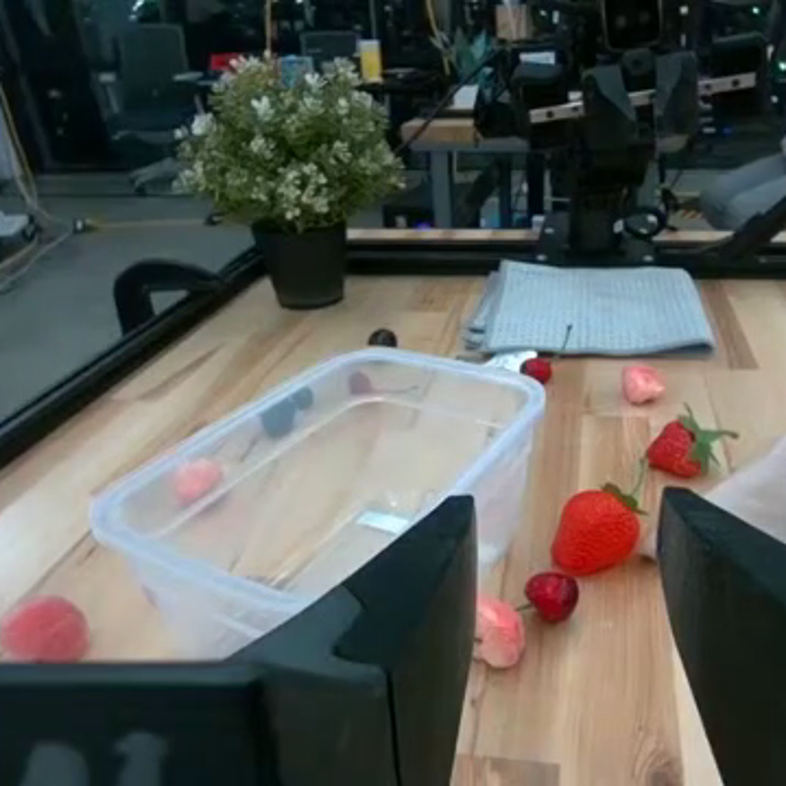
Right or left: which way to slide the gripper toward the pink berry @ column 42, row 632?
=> left
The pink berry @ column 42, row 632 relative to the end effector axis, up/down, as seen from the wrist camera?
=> down 133 millimetres
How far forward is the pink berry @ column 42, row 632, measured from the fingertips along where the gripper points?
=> approximately 140 millimetres
